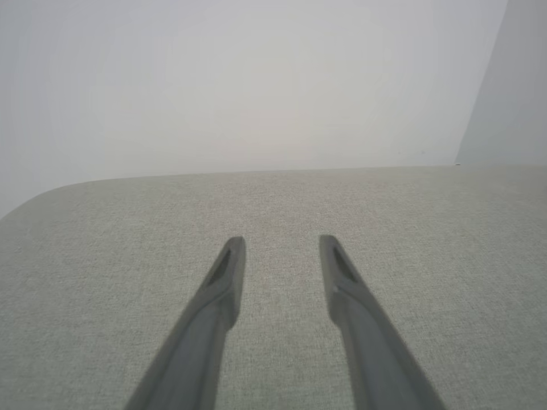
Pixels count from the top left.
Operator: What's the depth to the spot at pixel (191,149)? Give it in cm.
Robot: 67.4 cm
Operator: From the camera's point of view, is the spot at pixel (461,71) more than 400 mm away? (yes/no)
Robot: Yes
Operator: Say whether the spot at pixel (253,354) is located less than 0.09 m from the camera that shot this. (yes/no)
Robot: No
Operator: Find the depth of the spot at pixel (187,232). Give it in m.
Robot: 0.321 m
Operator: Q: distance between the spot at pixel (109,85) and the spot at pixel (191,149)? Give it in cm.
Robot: 20.6 cm
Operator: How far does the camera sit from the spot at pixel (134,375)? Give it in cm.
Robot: 19.0 cm
